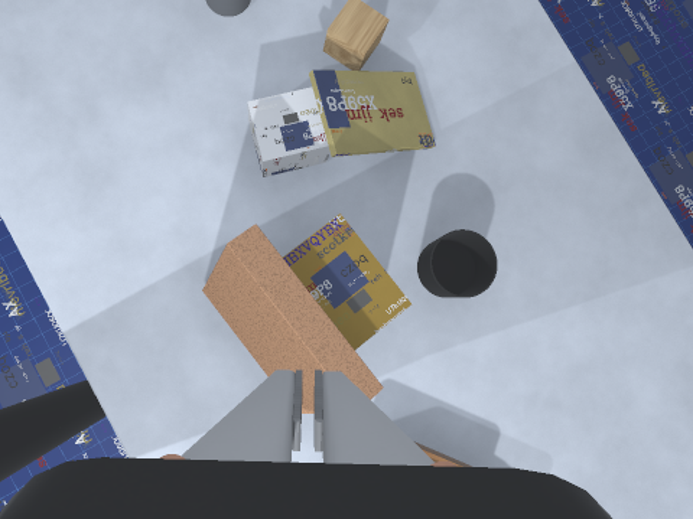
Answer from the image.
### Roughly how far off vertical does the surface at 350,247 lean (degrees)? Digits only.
90

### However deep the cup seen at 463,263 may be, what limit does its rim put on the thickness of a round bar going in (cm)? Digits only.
5.4

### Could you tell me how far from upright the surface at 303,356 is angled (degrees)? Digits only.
17

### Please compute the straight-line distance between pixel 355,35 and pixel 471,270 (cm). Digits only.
23.0

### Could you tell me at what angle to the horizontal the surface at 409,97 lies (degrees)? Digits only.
27

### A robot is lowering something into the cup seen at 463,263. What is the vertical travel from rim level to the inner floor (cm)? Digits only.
4.1

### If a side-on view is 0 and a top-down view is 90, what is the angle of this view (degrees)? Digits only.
79

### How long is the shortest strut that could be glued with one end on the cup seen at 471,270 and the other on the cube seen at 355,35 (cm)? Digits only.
16.9

